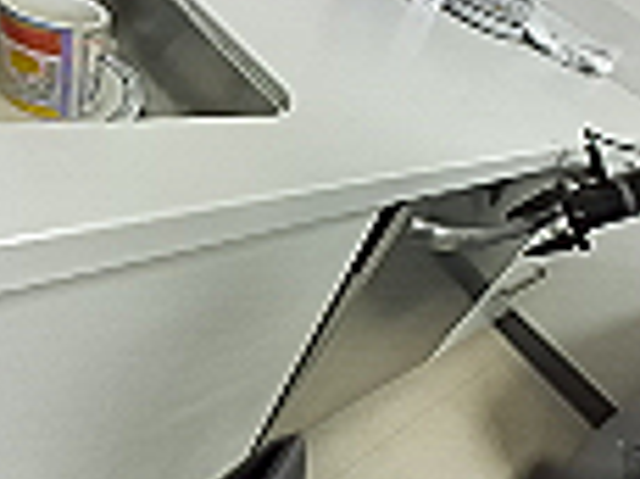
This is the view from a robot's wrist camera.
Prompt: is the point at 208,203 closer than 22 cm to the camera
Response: no

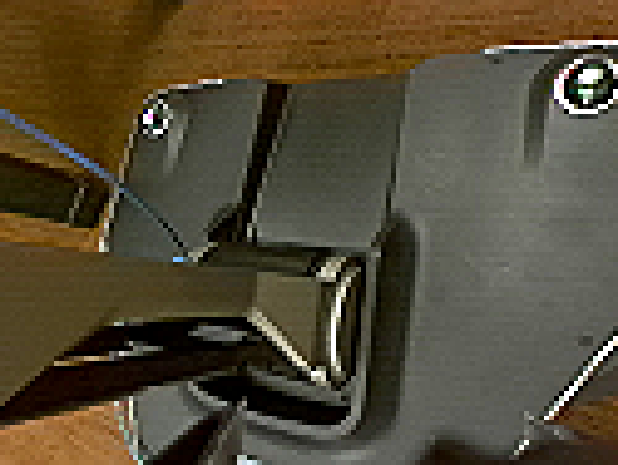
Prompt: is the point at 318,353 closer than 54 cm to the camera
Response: yes

